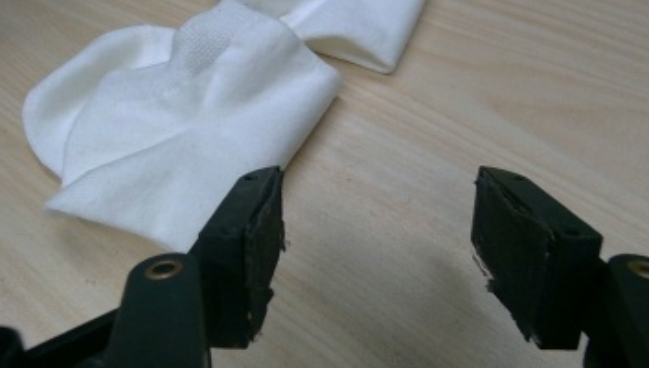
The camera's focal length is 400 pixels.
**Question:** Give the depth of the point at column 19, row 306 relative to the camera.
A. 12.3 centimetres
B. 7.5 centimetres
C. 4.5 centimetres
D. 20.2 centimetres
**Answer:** A.

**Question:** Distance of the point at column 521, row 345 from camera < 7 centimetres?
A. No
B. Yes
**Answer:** A.

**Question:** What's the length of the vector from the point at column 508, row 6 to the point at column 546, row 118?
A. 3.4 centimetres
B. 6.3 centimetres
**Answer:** B.

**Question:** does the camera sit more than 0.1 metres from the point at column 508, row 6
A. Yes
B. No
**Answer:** A.

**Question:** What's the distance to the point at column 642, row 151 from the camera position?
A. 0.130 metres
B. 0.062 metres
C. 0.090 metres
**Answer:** A.

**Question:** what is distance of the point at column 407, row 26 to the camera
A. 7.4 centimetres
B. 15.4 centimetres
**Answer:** B.

